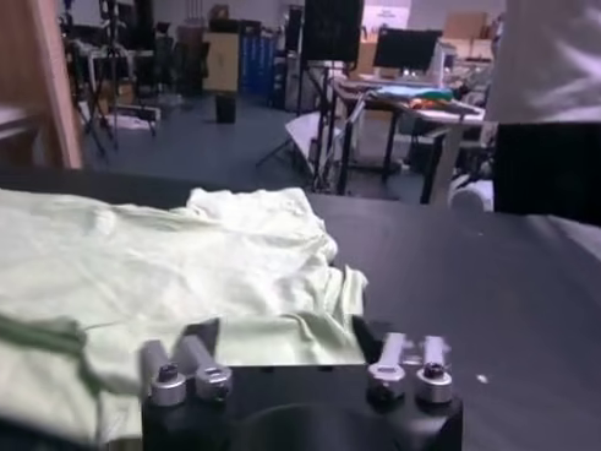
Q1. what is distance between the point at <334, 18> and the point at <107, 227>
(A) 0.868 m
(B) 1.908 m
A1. B

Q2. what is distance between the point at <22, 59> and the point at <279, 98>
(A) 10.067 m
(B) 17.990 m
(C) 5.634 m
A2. C

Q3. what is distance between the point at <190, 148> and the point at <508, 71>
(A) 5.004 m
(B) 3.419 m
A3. B

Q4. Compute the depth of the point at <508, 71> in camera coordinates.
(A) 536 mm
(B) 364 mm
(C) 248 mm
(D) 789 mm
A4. D

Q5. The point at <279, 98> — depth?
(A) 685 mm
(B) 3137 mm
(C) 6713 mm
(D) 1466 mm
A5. C

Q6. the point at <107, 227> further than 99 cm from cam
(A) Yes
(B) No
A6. B

